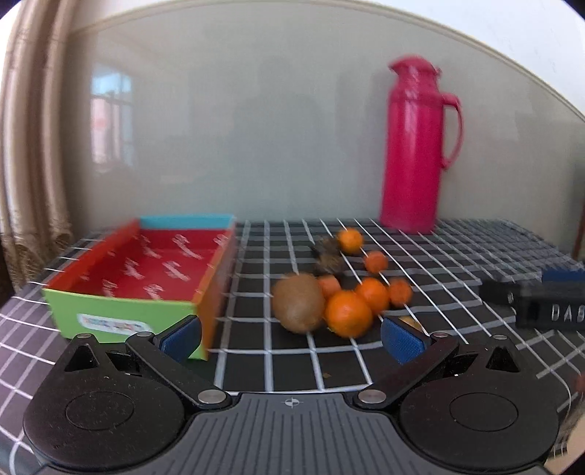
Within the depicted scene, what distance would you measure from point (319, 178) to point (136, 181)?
1.364 feet

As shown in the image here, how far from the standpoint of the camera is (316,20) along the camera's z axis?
44.3cm

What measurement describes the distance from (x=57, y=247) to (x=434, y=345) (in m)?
0.727

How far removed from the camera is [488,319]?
25.2 cm

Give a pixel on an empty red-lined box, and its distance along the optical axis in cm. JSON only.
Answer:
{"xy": [146, 272], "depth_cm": 33.5}

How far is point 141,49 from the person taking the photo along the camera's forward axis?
0.420 meters

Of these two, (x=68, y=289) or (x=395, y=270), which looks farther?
(x=395, y=270)

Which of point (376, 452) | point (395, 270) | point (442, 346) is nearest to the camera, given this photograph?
point (376, 452)

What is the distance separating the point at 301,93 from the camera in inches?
20.10

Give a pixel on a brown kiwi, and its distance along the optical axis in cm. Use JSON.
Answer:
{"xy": [298, 308], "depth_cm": 23.0}

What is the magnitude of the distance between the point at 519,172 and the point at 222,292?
92.4cm

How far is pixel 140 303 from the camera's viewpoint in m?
0.176

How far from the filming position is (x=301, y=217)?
2.000 feet

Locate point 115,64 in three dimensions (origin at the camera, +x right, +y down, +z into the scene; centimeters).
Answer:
(-41.2, -43.8, 42.1)

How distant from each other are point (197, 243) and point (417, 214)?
424mm

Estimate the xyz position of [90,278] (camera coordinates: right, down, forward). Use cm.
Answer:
(-23.4, 3.1, 25.3)

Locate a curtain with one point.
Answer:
[33,146]

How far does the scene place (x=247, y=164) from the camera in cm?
55.5

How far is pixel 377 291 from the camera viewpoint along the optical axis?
25.6 cm

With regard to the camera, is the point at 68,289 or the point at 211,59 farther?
the point at 211,59

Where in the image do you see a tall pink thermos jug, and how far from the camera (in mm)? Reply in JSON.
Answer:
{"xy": [417, 146], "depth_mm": 471}
